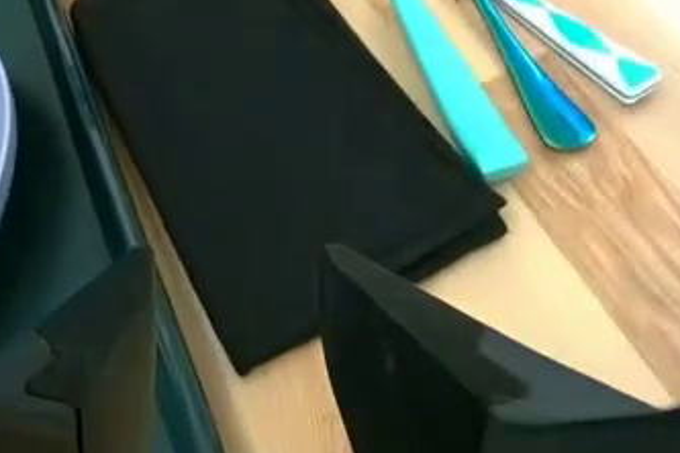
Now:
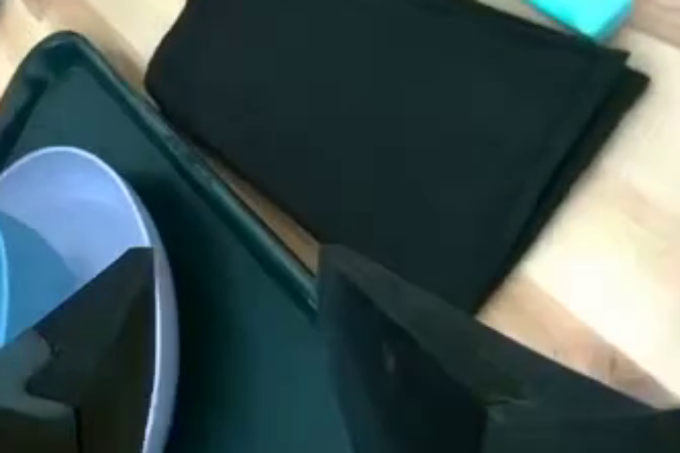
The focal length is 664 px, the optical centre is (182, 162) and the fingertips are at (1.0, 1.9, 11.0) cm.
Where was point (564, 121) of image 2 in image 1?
[429, 232]
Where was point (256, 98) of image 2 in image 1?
[174, 77]
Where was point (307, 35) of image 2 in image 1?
[252, 48]
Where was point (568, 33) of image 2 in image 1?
[467, 162]
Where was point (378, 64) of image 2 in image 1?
[304, 107]
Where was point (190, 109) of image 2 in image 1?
[104, 56]
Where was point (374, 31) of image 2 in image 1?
[315, 77]
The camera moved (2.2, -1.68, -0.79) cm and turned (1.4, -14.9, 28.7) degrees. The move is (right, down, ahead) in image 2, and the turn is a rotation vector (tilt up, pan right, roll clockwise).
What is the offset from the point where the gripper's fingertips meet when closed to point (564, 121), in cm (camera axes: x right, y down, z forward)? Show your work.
Same point in image 1: (429, 232)
Lens distortion: small
Without the rotation = (429, 232) rotated by (-1.4, 14.9, -28.7) degrees = (653, 66)
Parallax in x = 653 - 564 = 89 px
Pixels from centre = 653 - 182 = 471 px
Depth = (focal length * move right - pixels from centre * move ahead) / parallax = (664 * 2.2 - 471 * (-0.79)) / 89 = (1460.8 - (-372.09)) / 89 = 1832.89 / 89 = 20.6 cm
Right of the camera ~ 12.0 cm
Down from the camera ~ -1.3 cm
Offset = (right, down, depth) - fingertips = (12.0, -1.3, 20.6) - (1.0, 1.9, 11.0) = (11.0, -3.2, 9.6) cm
If I closed now, would that point be between the fingertips? no
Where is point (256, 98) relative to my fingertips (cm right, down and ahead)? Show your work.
Same point in image 1: (174, 77)
Lens distortion: small
Without the rotation = (174, 77) rotated by (-1.4, 14.9, -28.7) degrees = (305, 63)
Parallax in x = 305 - 256 = 49 px
Pixels from centre = 305 - 182 = 123 px
Depth = (focal length * move right - pixels from centre * move ahead) / parallax = (664 * 2.2 - 123 * (-0.79)) / 49 = (1460.8 - (-97.17)) / 49 = 1557.97 / 49 = 31.8 cm
Right of the camera = (x - centre x) * depth / focal length = (256 - 182) * 31.8 / 664 = 3.5 cm
Down from the camera = (y - centre y) * depth / focal length = (98 - 162) * 31.8 / 664 = -3.1 cm
Offset = (right, down, depth) - fingertips = (3.5, -3.1, 31.8) - (1.0, 1.9, 11.0) = (2.5, -5.0, 20.8) cm
If I closed now, would that point be between the fingertips? no
